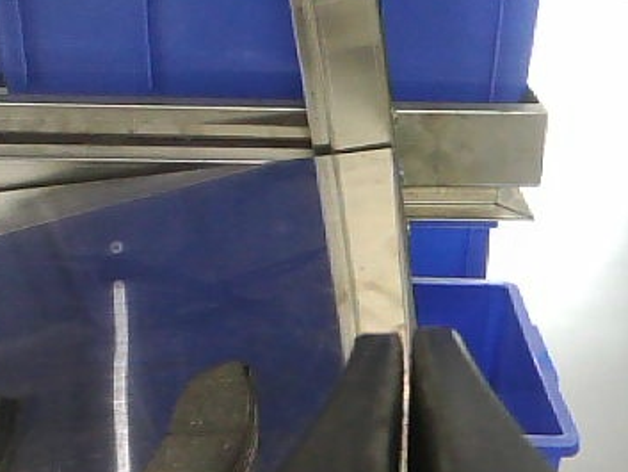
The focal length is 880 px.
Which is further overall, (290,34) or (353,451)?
(290,34)

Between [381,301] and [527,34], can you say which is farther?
[527,34]

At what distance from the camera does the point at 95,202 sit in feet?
2.130

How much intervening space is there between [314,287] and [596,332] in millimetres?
1480

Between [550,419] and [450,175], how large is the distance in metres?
0.407

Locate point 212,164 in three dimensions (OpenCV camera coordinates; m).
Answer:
(-0.077, -0.055, 0.689)

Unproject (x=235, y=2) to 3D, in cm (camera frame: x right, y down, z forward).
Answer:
(-6.3, -18.9, 71.5)

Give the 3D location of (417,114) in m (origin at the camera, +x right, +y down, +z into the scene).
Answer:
(0.085, -0.099, 0.715)

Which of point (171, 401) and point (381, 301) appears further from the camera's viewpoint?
point (381, 301)

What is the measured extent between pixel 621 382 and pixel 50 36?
1326mm

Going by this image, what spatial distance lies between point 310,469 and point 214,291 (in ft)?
1.396

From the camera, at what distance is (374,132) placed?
66.8 cm

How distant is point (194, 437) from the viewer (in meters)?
0.376

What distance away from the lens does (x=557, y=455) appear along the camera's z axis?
965mm

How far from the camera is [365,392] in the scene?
10.5 centimetres

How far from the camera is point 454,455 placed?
0.284ft

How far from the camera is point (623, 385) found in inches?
65.92

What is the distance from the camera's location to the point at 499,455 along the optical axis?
8.6 cm

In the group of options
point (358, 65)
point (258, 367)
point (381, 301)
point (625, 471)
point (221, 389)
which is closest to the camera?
point (221, 389)

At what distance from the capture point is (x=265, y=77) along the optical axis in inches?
29.21

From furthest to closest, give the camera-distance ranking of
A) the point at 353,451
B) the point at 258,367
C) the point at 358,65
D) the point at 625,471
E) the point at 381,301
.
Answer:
the point at 625,471 > the point at 358,65 > the point at 381,301 > the point at 258,367 > the point at 353,451

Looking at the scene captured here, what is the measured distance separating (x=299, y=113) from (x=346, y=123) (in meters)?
0.052

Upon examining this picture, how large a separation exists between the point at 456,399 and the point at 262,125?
0.621m
